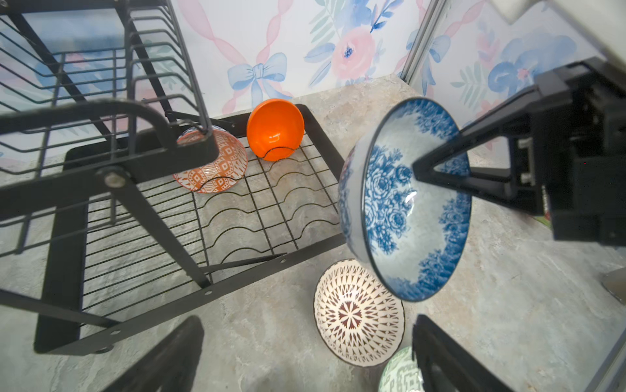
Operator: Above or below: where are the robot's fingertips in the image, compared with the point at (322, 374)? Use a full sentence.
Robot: The robot's fingertips appear above the point at (322, 374) in the image.
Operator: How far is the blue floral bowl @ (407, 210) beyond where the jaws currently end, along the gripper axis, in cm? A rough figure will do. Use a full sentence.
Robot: The along-axis distance from the fingertips to the blue floral bowl @ (407, 210) works out to 10 cm.
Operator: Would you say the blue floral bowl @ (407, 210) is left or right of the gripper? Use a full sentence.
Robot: From the hand's current position, the blue floral bowl @ (407, 210) is to the right.
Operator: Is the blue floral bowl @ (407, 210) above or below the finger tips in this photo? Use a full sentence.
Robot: The blue floral bowl @ (407, 210) appears above the finger tips in the photo.
